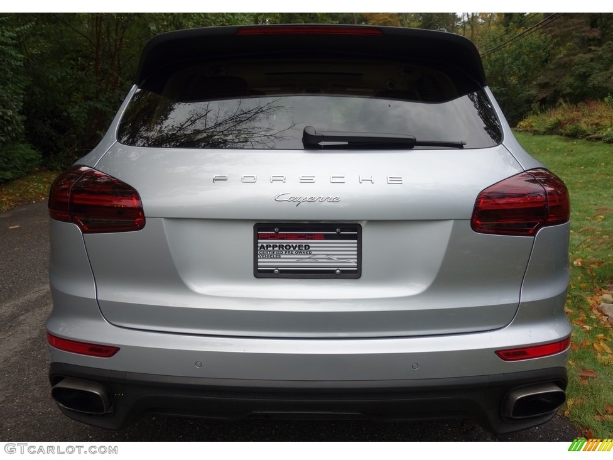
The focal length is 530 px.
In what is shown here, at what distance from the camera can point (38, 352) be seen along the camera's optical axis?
3850 millimetres

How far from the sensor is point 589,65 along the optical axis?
3386cm

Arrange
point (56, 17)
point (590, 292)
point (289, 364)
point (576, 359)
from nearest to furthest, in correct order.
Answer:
point (289, 364) → point (576, 359) → point (590, 292) → point (56, 17)

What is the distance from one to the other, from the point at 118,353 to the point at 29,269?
4.83m

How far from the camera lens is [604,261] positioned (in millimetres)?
5617

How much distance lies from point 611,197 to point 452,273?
9.68 meters

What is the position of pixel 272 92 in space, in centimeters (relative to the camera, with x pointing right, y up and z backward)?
(-14, 58, -227)

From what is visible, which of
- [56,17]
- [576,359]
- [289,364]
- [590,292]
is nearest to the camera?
[289,364]

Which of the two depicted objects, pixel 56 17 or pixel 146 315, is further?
pixel 56 17

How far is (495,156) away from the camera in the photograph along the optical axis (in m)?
2.06

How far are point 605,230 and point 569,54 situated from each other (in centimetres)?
3872

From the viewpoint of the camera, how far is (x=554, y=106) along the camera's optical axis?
36199mm

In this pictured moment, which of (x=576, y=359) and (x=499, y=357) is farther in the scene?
(x=576, y=359)

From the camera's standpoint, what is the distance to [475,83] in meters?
2.42

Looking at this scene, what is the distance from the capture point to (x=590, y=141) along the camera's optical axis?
19182 mm

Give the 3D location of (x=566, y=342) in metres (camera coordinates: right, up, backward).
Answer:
(1.02, -0.44, -2.10)

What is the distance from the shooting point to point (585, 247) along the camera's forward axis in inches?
240

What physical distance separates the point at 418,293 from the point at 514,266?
377 millimetres

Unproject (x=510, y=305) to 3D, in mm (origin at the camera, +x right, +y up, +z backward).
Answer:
(764, -283, -1993)

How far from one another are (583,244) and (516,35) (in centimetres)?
4314

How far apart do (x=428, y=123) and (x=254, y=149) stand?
2.33 feet

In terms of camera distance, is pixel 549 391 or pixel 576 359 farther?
pixel 576 359

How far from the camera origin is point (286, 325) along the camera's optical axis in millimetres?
1951
